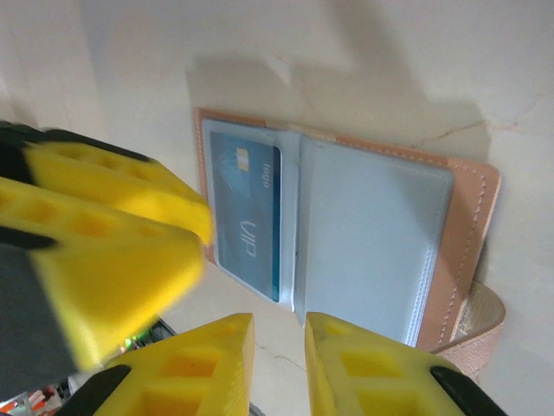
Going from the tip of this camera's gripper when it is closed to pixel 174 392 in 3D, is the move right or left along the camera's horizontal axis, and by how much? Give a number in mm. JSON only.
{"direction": "left", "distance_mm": 19}

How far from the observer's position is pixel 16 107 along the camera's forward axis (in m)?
0.576

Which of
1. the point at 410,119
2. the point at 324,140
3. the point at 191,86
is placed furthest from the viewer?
the point at 191,86

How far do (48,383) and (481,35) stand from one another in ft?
0.469

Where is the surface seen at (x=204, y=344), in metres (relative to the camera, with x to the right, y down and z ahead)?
(-0.015, 0.029, 0.072)

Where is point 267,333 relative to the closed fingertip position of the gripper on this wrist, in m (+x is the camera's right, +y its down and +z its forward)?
(-0.007, 0.048, 0.127)

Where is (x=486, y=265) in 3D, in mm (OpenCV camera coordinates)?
(67, 18, 108)

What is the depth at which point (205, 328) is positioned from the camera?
80mm

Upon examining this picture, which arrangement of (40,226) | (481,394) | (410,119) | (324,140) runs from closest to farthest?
1. (481,394)
2. (40,226)
3. (410,119)
4. (324,140)

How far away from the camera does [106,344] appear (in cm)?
8.1

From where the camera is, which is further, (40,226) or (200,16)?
(200,16)

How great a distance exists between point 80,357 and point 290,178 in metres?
0.100

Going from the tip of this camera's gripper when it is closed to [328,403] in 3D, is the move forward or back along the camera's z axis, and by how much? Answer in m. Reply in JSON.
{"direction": "back", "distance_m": 0.036}

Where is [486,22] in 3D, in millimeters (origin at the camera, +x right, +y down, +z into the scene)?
(57, -50, 90)

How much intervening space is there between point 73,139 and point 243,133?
2.85 inches

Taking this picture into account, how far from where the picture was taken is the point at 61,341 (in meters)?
0.076

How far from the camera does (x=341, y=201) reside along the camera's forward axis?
13.2cm

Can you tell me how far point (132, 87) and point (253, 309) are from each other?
187mm

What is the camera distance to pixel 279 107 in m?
0.154

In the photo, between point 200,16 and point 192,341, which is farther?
point 200,16

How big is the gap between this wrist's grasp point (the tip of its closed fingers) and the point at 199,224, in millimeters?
44

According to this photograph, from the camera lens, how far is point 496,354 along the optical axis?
4.47 inches

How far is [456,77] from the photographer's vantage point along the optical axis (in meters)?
0.099

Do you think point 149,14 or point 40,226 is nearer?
point 40,226

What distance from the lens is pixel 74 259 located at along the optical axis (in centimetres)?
7.2

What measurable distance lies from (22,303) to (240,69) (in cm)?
13.4
